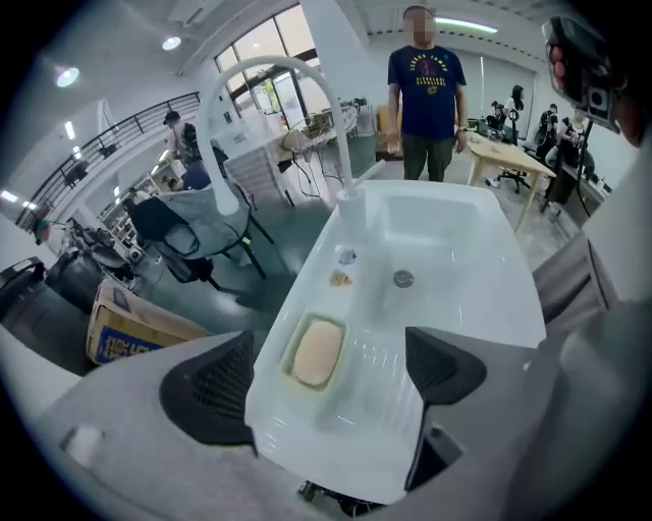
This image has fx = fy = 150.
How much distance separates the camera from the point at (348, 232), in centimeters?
33.7
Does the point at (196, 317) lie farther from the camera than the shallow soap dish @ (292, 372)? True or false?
true
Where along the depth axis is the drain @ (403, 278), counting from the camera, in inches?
16.9
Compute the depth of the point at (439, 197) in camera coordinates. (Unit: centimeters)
37.5
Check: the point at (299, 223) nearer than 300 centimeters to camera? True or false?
true
